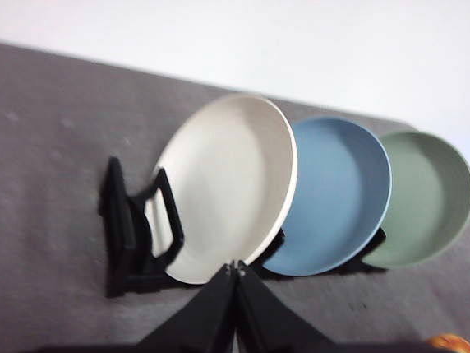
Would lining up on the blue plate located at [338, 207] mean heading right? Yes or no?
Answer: yes
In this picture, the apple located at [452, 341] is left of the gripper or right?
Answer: right
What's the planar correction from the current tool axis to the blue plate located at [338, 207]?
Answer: right by 12.0cm, down by 8.9cm
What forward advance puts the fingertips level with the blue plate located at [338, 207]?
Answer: approximately 28.5cm
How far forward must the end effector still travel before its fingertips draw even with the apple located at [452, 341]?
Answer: approximately 22.6cm
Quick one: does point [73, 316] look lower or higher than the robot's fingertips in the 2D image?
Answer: lower
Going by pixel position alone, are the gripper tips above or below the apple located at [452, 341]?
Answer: above
